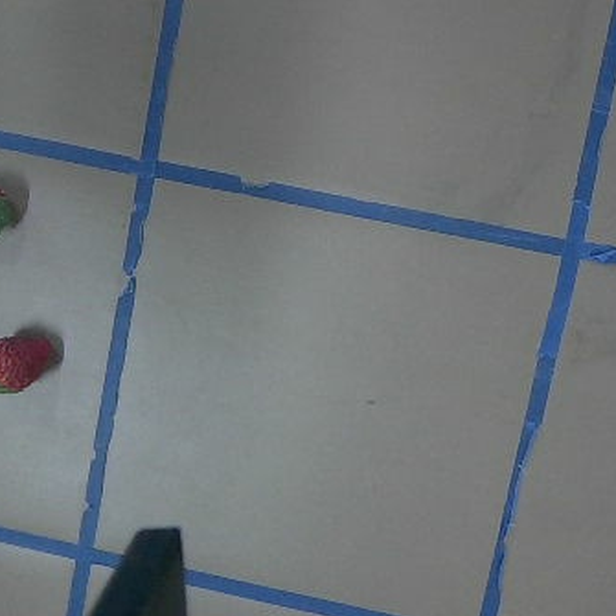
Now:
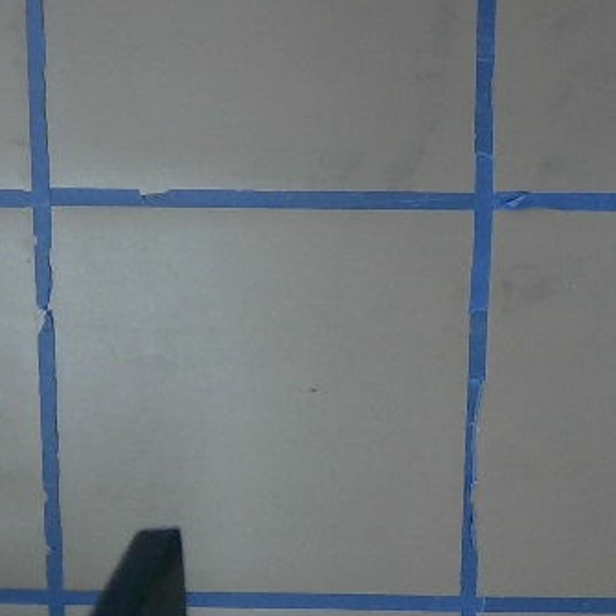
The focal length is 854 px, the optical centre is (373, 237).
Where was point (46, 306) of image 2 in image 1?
[131, 272]
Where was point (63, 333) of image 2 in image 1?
[142, 301]
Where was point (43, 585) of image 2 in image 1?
[75, 540]
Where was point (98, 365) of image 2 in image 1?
[169, 337]
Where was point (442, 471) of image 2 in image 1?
[481, 507]
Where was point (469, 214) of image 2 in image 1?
[556, 259]
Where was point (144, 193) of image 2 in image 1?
[245, 182]
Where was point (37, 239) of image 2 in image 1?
[136, 207]
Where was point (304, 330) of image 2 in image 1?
[373, 341]
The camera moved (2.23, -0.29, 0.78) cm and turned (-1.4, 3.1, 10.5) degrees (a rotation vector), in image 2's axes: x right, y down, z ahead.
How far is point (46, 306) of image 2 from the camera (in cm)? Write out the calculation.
Match in image 1: (131, 272)
Lens distortion: small
With the camera's turn undone = (131, 272) rotated by (1.4, -3.1, -10.5) degrees = (90, 300)
Disparity in x = 90 − 46 = 44 px
Pixels from centre = 90 − 373 = -283 px
Depth = (focal length × move right − pixels from centre × move ahead) ÷ disparity = (854 × 2.23 − (-283) × 0.78) ÷ 44 = (1904.42 − (-220.74)) ÷ 44 = 2125.16 ÷ 44 = 48.3 cm
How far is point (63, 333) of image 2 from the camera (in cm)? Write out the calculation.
Match in image 1: (142, 301)
Lens distortion: small
With the camera's turn undone = (142, 301) rotated by (1.4, -3.1, -10.5) degrees = (106, 327)
Disparity in x = 106 − 63 = 43 px
Pixels from centre = 106 − 373 = -267 px
Depth = (focal length × move right − pixels from centre × move ahead) ÷ disparity = (854 × 2.23 − (-267) × 0.78) ÷ 43 = (1904.42 − (-208.26)) ÷ 43 = 2112.68 ÷ 43 = 49.1 cm
